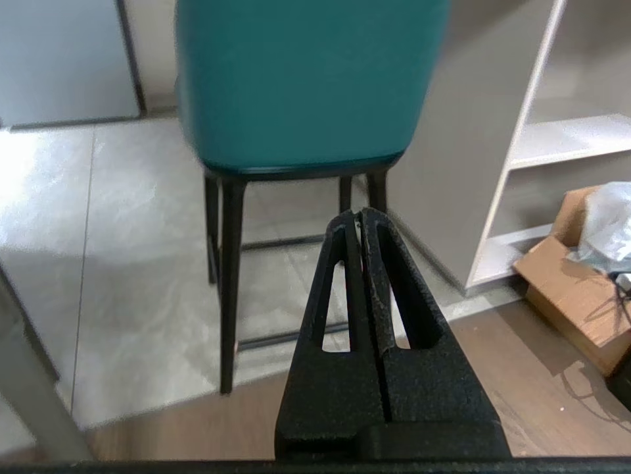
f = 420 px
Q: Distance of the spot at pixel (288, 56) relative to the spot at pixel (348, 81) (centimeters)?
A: 9.1
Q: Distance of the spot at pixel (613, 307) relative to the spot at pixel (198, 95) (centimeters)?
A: 94.7
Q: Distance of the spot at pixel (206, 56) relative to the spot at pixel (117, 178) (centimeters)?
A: 132.4
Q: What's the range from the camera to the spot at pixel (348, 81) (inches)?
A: 22.5
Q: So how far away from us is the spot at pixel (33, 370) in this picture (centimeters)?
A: 43.8
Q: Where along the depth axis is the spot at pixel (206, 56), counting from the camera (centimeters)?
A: 51.9
